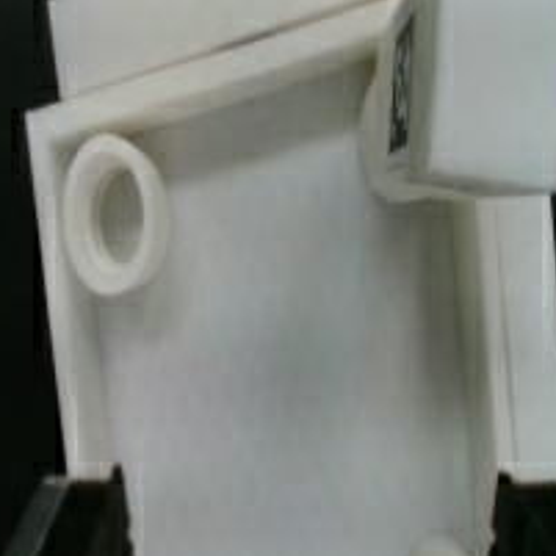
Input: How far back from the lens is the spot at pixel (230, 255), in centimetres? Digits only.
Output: 18.7
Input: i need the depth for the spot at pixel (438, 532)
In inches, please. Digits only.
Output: 7.5
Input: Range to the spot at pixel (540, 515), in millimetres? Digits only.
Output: 73
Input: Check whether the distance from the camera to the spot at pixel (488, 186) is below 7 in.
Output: Yes
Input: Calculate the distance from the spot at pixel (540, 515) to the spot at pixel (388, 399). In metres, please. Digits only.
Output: 0.117
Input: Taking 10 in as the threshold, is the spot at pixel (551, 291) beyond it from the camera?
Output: No
